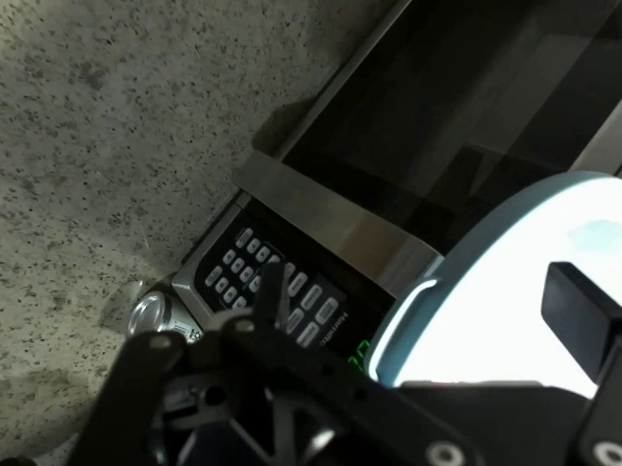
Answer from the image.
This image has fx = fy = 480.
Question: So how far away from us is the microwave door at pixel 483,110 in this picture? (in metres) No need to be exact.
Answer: 0.31 metres

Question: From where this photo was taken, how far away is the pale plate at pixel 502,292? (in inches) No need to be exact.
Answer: 8 inches

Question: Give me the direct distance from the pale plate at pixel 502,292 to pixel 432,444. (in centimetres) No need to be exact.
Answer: 14 centimetres

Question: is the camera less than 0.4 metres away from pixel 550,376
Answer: yep

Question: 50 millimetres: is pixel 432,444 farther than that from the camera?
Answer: yep

